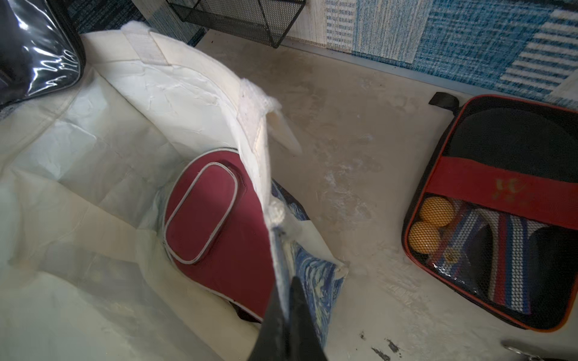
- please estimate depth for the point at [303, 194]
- 37.4 centimeters.
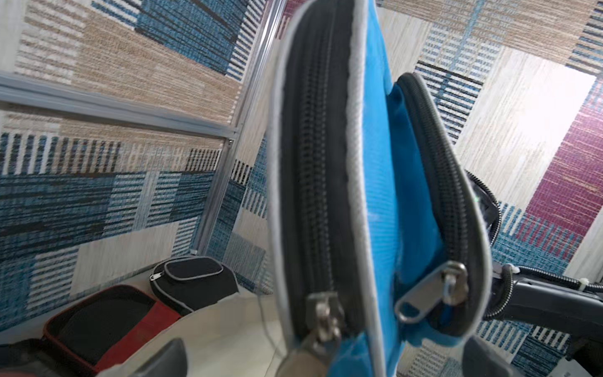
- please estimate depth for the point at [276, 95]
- 8.4 centimeters.
